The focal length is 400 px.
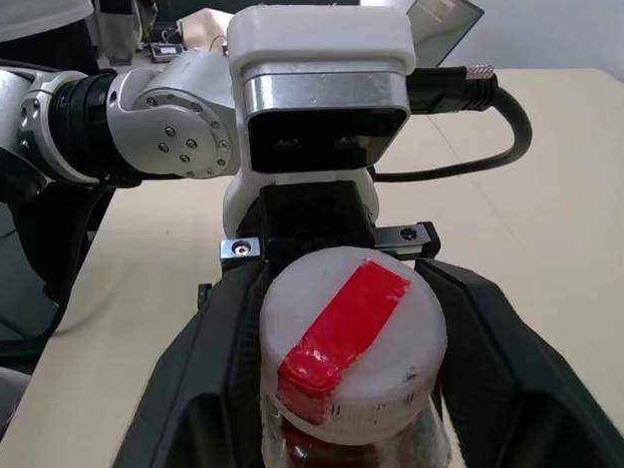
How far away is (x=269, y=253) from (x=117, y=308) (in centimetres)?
22.2

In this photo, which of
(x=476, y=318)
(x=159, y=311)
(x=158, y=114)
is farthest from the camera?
(x=159, y=311)

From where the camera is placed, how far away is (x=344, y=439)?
7.5 cm

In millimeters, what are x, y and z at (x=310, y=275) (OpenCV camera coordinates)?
(0, 9, 84)

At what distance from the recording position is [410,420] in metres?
0.078

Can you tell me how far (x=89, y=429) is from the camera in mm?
226

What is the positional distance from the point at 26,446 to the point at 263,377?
22.5 cm

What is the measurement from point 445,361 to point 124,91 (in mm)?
194

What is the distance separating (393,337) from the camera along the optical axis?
0.075 m

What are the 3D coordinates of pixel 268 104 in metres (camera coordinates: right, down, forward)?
(-0.010, -0.029, 0.088)

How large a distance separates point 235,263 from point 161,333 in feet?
0.614

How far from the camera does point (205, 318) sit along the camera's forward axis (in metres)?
0.070

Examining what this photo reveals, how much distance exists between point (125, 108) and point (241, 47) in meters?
0.134

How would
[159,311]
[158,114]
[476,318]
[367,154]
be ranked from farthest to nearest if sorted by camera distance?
1. [159,311]
2. [158,114]
3. [367,154]
4. [476,318]

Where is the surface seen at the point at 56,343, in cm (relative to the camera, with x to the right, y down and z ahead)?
(-17.6, 7.5, 26.6)

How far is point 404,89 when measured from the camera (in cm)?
9.4

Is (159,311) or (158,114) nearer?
(158,114)

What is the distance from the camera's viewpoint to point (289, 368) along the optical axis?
71mm

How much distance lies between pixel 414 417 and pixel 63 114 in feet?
0.731

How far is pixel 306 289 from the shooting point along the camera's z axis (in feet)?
0.268

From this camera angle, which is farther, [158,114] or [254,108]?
[158,114]

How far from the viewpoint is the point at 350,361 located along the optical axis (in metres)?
0.071

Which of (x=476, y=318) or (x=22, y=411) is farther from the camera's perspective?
(x=22, y=411)
